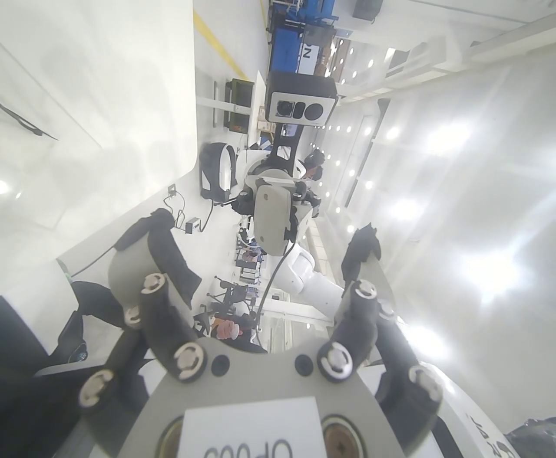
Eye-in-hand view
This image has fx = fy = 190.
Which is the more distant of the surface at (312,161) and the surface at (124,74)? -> The surface at (312,161) is farther.
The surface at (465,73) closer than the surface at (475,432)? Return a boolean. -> false
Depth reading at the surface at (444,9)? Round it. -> 347cm.
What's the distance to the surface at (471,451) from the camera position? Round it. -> Roughly 26cm from the viewpoint.
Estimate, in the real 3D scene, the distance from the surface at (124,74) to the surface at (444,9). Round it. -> Just about 595cm.
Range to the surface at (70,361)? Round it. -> Depth: 57cm.
